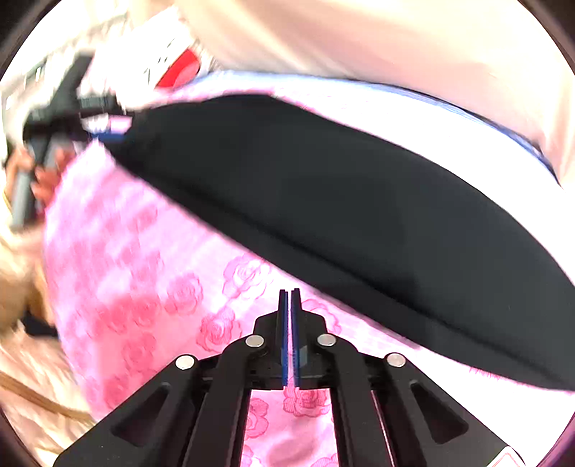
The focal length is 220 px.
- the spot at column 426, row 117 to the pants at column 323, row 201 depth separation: 119 mm
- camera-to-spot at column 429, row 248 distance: 151 mm
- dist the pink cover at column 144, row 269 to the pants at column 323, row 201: 168 mm
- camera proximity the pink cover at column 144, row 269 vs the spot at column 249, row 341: the spot at column 249, row 341
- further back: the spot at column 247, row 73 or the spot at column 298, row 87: the spot at column 247, row 73
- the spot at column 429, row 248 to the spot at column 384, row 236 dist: 40 mm
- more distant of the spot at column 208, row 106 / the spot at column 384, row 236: the spot at column 208, row 106
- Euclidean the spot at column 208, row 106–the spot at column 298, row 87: 213 mm
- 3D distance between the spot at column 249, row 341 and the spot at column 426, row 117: 444 mm
